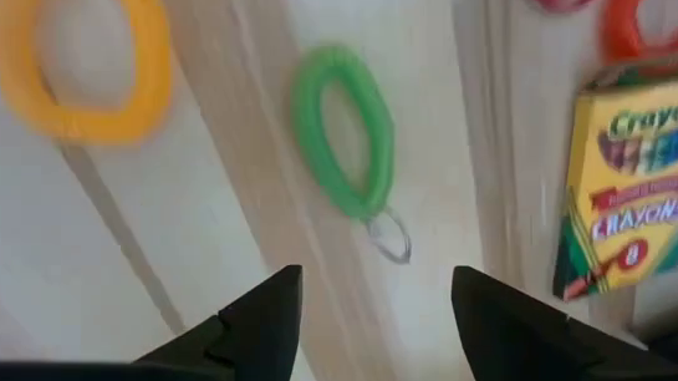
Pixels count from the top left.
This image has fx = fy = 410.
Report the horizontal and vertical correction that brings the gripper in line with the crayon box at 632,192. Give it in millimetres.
116 mm right; 3 mm up.

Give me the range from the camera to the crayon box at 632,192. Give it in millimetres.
Roughly 174 mm.

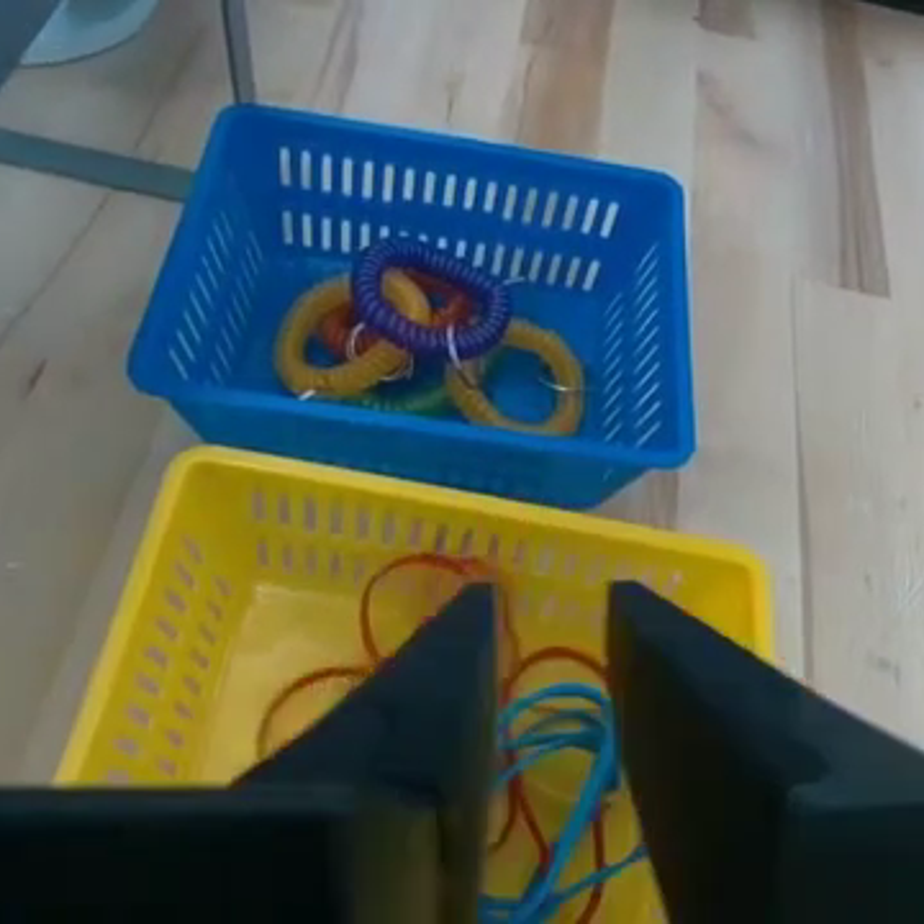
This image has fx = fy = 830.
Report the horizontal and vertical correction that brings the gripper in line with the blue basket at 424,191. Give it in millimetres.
31 mm left; 48 mm up.

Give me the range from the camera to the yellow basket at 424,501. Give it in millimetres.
Roughly 209 mm.

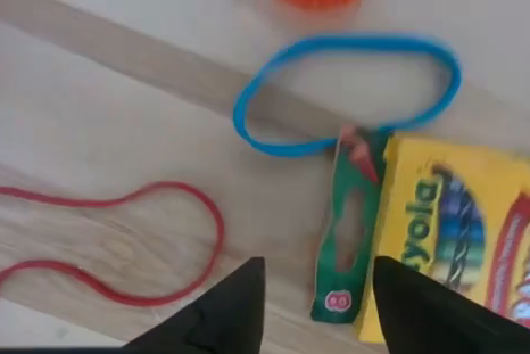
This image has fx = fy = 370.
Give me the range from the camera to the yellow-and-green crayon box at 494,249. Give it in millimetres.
Roughly 125 mm.

